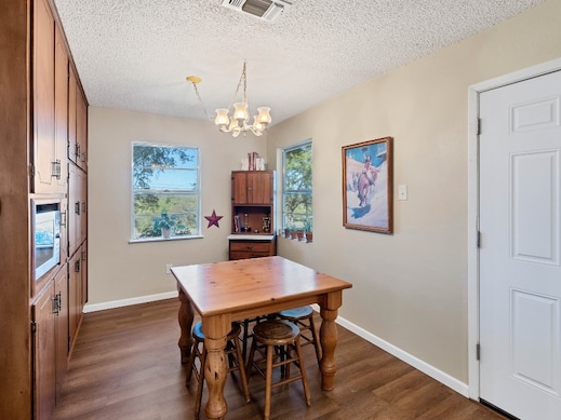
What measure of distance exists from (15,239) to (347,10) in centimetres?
205

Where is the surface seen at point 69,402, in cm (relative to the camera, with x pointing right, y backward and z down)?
(-139, -188, 127)

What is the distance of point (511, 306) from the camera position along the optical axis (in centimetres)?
187

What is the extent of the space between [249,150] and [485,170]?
3.14 m

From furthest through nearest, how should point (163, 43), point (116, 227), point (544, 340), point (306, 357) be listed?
1. point (116, 227)
2. point (306, 357)
3. point (163, 43)
4. point (544, 340)

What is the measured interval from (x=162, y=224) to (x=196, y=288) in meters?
2.37

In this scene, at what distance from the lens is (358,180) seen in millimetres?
2904

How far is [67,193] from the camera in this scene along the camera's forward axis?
2.13 meters

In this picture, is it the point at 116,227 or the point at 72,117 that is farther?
the point at 116,227

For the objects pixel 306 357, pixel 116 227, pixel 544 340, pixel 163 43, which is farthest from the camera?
pixel 116 227

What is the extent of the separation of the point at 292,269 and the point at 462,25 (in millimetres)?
2029

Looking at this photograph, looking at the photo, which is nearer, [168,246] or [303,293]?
[303,293]

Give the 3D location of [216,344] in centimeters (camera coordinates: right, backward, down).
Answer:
(-35, -159, 74)

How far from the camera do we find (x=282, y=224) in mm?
4359

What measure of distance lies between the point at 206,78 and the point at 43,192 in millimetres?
1735

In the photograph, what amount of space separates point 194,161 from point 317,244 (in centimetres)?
208

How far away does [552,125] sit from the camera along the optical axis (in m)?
1.67

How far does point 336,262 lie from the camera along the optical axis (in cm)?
324

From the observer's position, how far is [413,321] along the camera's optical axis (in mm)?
2420

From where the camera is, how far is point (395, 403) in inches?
77.4

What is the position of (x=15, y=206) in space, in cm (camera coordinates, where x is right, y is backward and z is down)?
(-110, -118, -1)

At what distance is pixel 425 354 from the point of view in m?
2.33

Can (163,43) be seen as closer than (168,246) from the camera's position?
Yes
